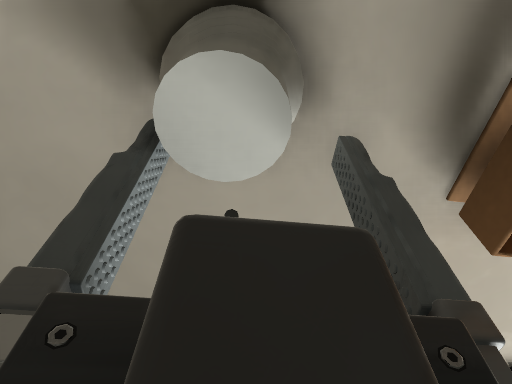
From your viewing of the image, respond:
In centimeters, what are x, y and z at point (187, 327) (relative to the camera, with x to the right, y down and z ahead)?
(-0.7, 1.4, 3.5)

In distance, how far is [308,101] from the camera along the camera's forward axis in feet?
0.581

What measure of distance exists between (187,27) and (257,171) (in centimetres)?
6.8

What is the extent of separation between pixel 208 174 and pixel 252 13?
0.070 metres

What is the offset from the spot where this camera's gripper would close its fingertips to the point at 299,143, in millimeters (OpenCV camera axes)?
(26, -3, 24)

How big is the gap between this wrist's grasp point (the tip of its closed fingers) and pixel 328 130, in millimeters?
47

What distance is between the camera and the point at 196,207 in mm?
217

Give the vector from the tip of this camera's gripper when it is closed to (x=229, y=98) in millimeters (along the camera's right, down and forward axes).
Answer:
(-9, -9, -47)

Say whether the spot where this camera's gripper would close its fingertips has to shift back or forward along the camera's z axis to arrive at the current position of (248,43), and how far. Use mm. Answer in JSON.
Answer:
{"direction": "back", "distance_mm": 39}

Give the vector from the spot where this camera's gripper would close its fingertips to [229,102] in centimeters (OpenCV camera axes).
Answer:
(-0.9, -0.8, -4.6)

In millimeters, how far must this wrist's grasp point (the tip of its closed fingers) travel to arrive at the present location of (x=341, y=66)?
58

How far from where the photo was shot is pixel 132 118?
182 millimetres

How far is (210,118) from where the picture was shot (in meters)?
0.124

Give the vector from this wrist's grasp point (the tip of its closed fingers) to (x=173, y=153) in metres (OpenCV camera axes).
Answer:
(-0.032, 0.009, -0.034)

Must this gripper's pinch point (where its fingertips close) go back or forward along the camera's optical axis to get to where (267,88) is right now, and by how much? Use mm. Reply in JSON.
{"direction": "back", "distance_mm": 50}

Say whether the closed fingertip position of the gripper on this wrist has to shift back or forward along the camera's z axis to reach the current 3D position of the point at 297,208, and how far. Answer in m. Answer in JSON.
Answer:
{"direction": "forward", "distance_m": 0.050}

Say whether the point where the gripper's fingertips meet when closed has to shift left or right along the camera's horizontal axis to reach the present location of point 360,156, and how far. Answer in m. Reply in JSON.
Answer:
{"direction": "right", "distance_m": 0.046}

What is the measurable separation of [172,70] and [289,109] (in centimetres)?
4.3

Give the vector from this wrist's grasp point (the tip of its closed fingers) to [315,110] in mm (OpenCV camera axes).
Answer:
(33, -19, 13)

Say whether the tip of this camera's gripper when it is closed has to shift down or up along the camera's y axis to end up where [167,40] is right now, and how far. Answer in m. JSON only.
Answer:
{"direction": "up", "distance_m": 0.048}
